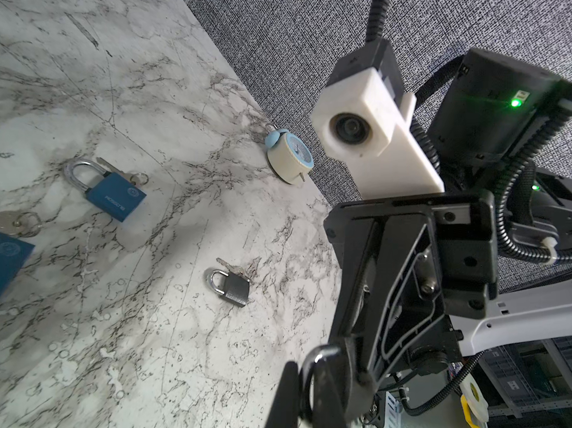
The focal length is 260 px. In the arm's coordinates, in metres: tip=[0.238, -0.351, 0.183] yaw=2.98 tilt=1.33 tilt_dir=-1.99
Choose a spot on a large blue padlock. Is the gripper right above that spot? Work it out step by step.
Large blue padlock: at (114, 195)
Going straight down, the gripper lands at: (301, 378)
Offset right in the image ≈ -0.080 m
Offset up in the image ≈ 0.161 m
Image right, in the arm's axes = (cos(yaw), sin(yaw)) = (cos(2.98), sin(2.98)) = (-0.987, 0.161)
Image up, in the arm's axes = (-sin(yaw), cos(yaw)) = (-0.161, -0.987)
Move = offset right × image right + offset up × image up = -0.080 × (-0.987, 0.161) + 0.161 × (-0.161, -0.987) = (0.053, -0.172) m
New position = tip + move = (0.238, -0.351) + (0.053, -0.172) = (0.291, -0.523) m
Distance to move = √(0.053² + (-0.172)²) = 0.180 m
Lined up (within 0.02 m)? 0.180 ≥ 0.02, so no
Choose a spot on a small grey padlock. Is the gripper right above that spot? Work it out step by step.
Small grey padlock: at (236, 287)
Going straight down, the gripper lands at: (301, 378)
Offset right in the image ≈ 0.065 m (measured in the arm's xy plane; from this camera angle, the point appears left of the landing spot)
Offset up in the image ≈ 0.132 m
Image right, in the arm's axes = (cos(yaw), sin(yaw)) = (cos(2.98), sin(2.98)) = (-0.987, 0.161)
Image up, in the arm's axes = (-sin(yaw), cos(yaw)) = (-0.161, -0.987)
Move = offset right × image right + offset up × image up = 0.065 × (-0.987, 0.161) + 0.132 × (-0.161, -0.987) = (-0.085, -0.120) m
New position = tip + move = (0.238, -0.351) + (-0.085, -0.120) = (0.153, -0.471) m
Distance to move = √((-0.085)² + (-0.120)²) = 0.147 m
Lined up (within 0.02 m)? 0.147 ≥ 0.02, so no
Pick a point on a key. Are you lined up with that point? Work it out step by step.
Key: at (10, 222)
Going straight down, the gripper lands at: (301, 378)
Offset right in the image ≈ -0.122 m
Offset up in the image ≈ 0.110 m
Image right, in the arm's axes = (cos(yaw), sin(yaw)) = (cos(2.98), sin(2.98)) = (-0.987, 0.161)
Image up, in the arm's axes = (-sin(yaw), cos(yaw)) = (-0.161, -0.987)
Move = offset right × image right + offset up × image up = -0.122 × (-0.987, 0.161) + 0.110 × (-0.161, -0.987) = (0.103, -0.128) m
New position = tip + move = (0.238, -0.351) + (0.103, -0.128) = (0.341, -0.479) m
Distance to move = √(0.103² + (-0.128)²) = 0.164 m
Lined up (within 0.02 m)? 0.164 ≥ 0.02, so no
